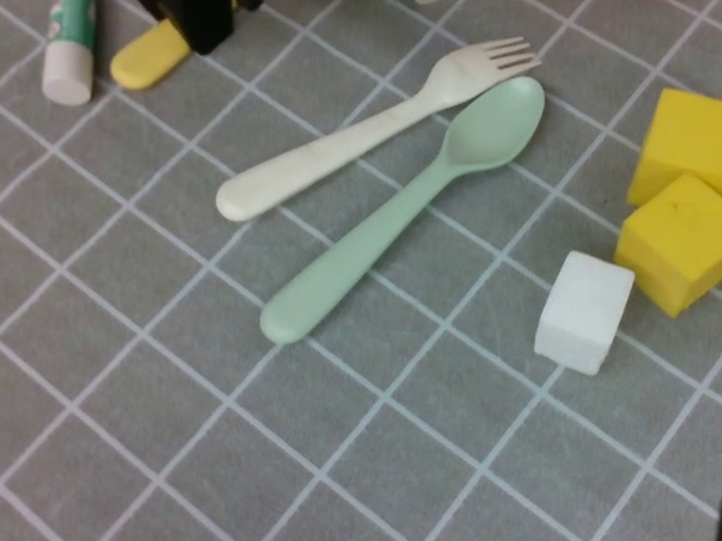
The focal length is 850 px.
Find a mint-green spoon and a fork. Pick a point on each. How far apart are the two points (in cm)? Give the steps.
Mint-green spoon: pixel (489, 134), depth ≈ 37.8 cm
Fork: pixel (476, 68), depth ≈ 38.7 cm
Offset across the image ≈ 3.2 cm
Depth offset = 38.7 - 37.8 = 0.9 cm
Straight-line distance = sqrt(offset across the image^2 + depth offset^2) = sqrt(3.2^2 + 0.9^2) = 3.3 cm
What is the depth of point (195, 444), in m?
0.335
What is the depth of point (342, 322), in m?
0.352
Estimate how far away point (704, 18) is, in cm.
40.2
